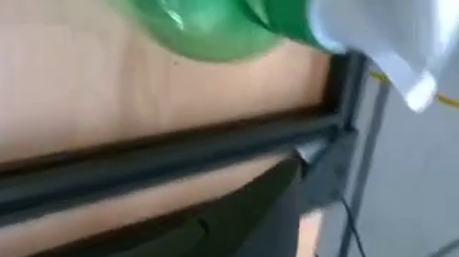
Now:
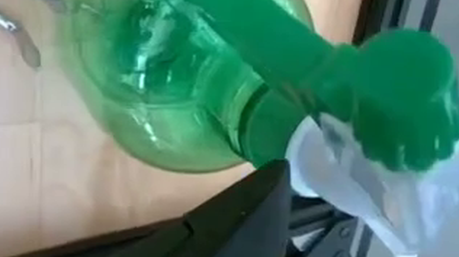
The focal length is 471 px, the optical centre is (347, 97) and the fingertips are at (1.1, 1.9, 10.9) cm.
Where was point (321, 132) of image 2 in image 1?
out of view
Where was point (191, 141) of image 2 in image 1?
[216, 26]
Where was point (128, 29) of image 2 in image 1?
out of view
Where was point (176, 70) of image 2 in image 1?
out of view
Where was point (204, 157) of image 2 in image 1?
[229, 42]
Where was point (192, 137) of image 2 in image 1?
[218, 21]
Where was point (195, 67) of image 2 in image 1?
out of view
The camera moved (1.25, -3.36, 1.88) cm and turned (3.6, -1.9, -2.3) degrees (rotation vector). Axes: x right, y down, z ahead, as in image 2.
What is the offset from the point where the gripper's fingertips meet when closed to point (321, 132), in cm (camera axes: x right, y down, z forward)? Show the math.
Same point in image 1: out of view, so can't triangulate
Depth by eye: about 9.7 cm
Right of the camera = (x - centre x) * depth / focal length = (321 - 347) * 9.7 / 471 = -0.5 cm
Down from the camera = (y - centre y) * depth / focal length = (132 - 97) * 9.7 / 471 = 0.7 cm
Offset = (right, down, depth) - fingertips = (-0.5, 0.7, 9.7) - (1.1, 1.9, 10.9) = (-1.6, -1.2, -1.2) cm
Would closing now pinch that exact spot? maybe
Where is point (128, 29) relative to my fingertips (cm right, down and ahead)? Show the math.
Same point in image 1: out of view, so can't triangulate
Depth by eye: about 15.3 cm
Right of the camera = (x - centre x) * depth / focal length = (128 - 347) * 15.3 / 471 = -7.1 cm
Down from the camera = (y - centre y) * depth / focal length = (29 - 97) * 15.3 / 471 = -2.2 cm
Offset = (right, down, depth) - fingertips = (-7.1, -2.2, 15.3) - (1.1, 1.9, 10.9) = (-8.2, -4.1, 4.4) cm
Would closing now pinch that exact spot? no
